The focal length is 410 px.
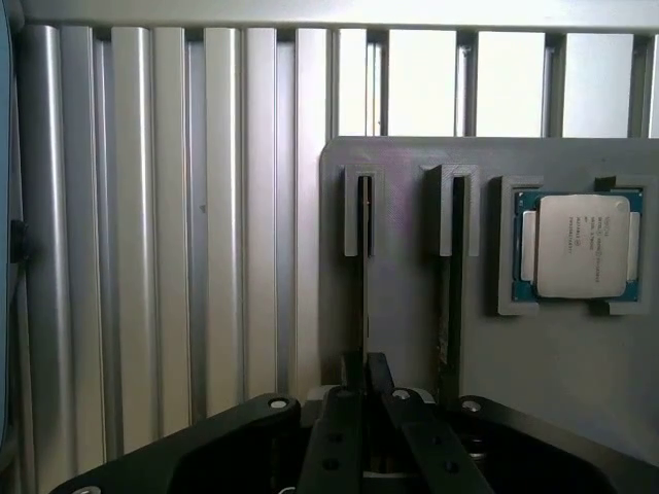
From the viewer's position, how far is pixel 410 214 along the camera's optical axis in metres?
0.18

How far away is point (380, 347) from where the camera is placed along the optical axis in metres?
0.18

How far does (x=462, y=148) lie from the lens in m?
0.17

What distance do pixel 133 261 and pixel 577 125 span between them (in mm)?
209

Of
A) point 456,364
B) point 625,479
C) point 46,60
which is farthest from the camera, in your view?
point 46,60

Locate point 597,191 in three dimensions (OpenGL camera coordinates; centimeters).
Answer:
(11.3, 2.5, -16.8)

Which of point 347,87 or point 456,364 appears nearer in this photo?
point 456,364

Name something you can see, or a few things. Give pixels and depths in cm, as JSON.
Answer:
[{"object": "grey holder plate", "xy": [402, 309], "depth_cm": 17.8}, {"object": "ram", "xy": [365, 256], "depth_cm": 15.4}, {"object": "processor chip", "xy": [582, 248], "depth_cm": 16.3}]

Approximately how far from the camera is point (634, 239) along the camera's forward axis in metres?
0.17

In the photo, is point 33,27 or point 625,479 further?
point 33,27

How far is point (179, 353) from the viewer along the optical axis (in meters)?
0.18

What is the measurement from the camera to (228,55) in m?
0.18

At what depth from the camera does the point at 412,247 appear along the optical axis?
0.18m

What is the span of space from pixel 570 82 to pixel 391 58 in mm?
81

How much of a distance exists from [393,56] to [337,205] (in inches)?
2.79

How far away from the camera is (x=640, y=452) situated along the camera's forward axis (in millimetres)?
184

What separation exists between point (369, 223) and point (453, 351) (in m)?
0.06

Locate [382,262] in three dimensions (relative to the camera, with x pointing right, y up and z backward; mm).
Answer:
(23, -5, -177)
